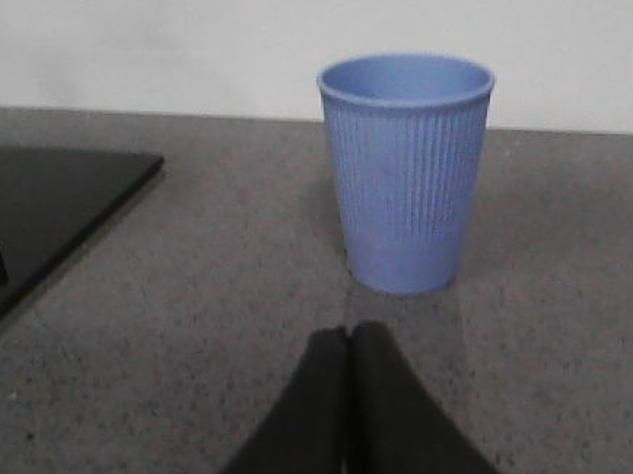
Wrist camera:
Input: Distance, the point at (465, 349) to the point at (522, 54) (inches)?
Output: about 12.3 inches
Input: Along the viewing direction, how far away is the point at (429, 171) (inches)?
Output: about 12.0 inches
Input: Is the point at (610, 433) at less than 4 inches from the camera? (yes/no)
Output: no
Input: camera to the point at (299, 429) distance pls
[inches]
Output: about 3.1 inches
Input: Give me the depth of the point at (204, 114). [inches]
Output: about 24.1 inches
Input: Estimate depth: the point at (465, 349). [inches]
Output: about 12.4 inches
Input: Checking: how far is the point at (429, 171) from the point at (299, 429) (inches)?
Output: about 9.3 inches
